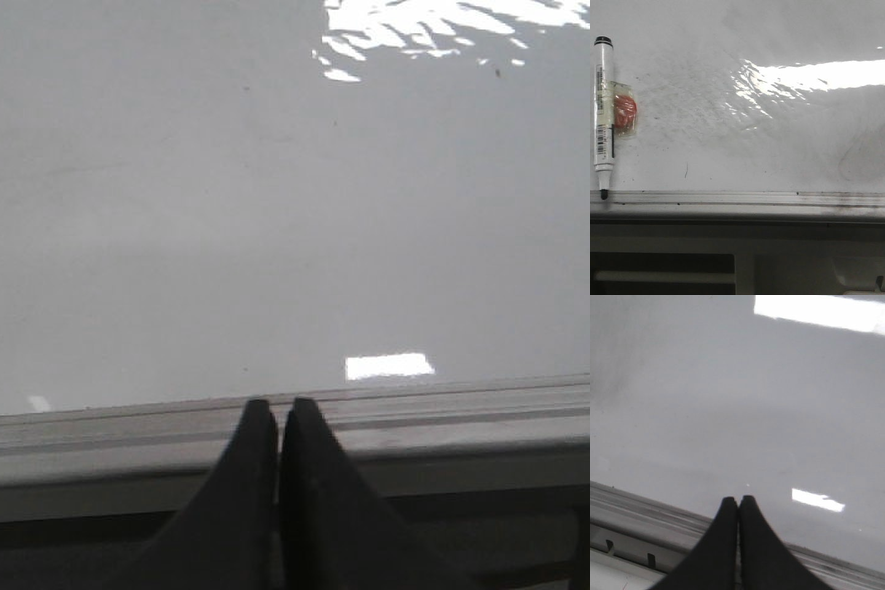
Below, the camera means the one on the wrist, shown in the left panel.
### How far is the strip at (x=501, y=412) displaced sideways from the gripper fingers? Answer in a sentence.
The sideways correction needed to align the end effector with the strip at (x=501, y=412) is 6.6cm right.

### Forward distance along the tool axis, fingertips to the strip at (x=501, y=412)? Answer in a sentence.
The axial distance from the jaws to the strip at (x=501, y=412) is 5.5cm.

